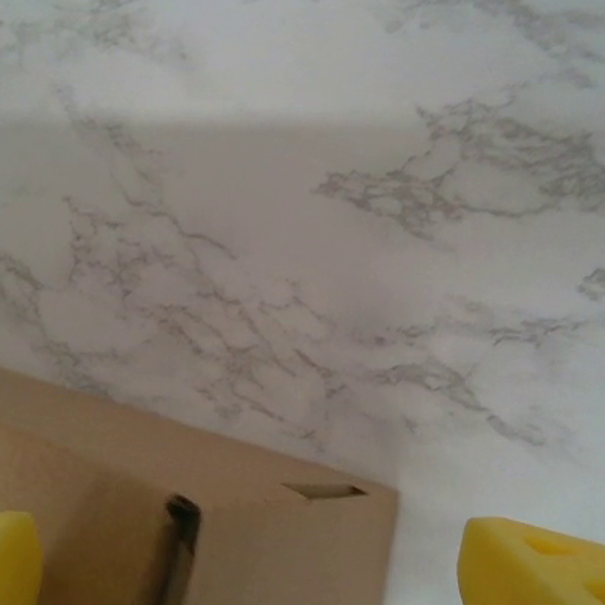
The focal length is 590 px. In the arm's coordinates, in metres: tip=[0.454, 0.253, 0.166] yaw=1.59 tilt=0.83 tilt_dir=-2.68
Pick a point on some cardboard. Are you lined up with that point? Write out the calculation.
Cardboard: at (131, 520)
Spot straight below the gripper: (417, 518)
Gap right in the picture ≈ -0.019 m
Gap up in the picture ≈ 0.003 m
Picture right, in the arm's axes = (cos(yaw), sin(yaw)) = (cos(1.59), sin(1.59)) = (-0.019, 1.000)
Picture up, in the arm's axes = (-sin(yaw), cos(yaw)) = (-1.000, -0.019)
Move = gap right × picture right + gap up × picture up = -0.019 × (-0.019, 1.000) + 0.003 × (-1.000, -0.019) = (-0.003, -0.019) m
Goal = tip + move = (0.454, 0.253) + (-0.003, -0.019) = (0.451, 0.234) m
Length of the move = √((-0.003)² + (-0.019)²) = 0.019 m
Lined up (within 0.02 m)? 0.019 < 0.02, so yes
